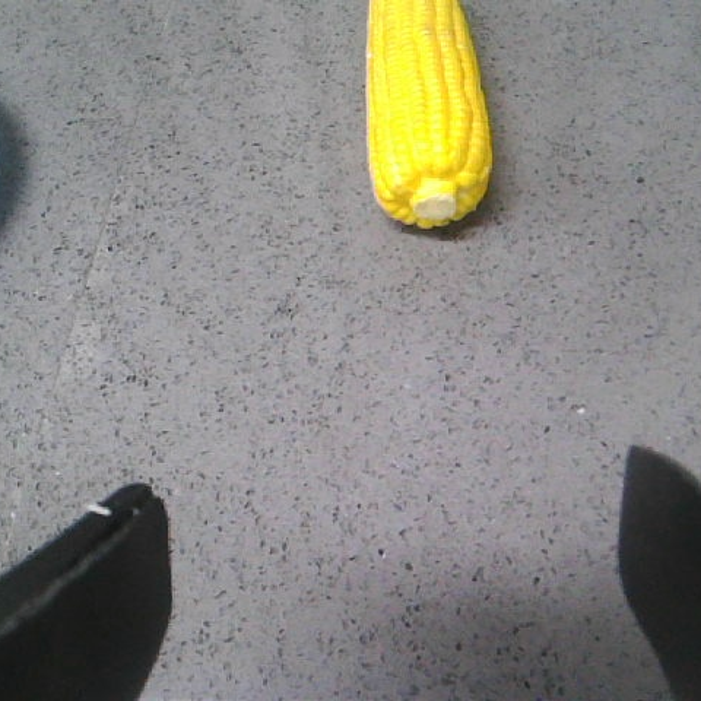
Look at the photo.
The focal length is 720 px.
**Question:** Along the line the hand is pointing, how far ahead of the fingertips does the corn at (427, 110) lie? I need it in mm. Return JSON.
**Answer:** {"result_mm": 202}

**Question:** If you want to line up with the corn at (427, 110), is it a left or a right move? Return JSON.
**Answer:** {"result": "right"}

